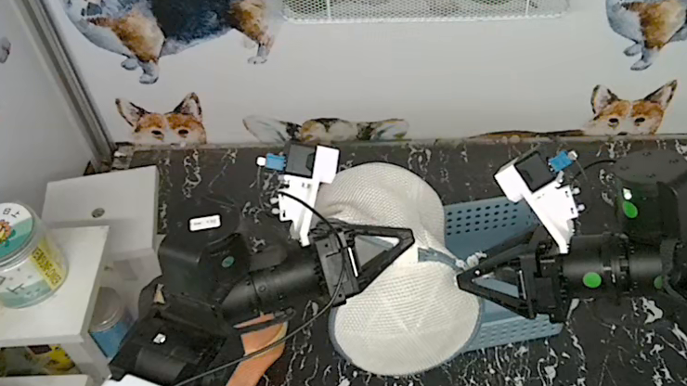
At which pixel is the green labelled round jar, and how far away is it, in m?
(14, 258), 0.706 m
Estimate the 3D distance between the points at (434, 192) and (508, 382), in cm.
33.3
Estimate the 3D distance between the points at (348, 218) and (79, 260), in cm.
36.5
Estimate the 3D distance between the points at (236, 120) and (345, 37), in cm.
27.0
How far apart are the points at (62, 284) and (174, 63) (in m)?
0.480
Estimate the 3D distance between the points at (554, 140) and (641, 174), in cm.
72.8
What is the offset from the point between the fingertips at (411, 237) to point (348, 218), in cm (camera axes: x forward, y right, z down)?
-1.5, -5.9, -1.8
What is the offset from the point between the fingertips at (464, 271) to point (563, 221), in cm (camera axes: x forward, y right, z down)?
-5.4, 8.3, -5.0
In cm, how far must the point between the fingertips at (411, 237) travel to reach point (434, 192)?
11.9
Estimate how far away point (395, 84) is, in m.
1.200
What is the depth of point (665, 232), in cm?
55.5
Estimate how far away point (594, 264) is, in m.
0.600
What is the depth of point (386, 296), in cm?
67.6
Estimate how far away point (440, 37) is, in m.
1.116
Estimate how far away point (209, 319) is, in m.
0.558
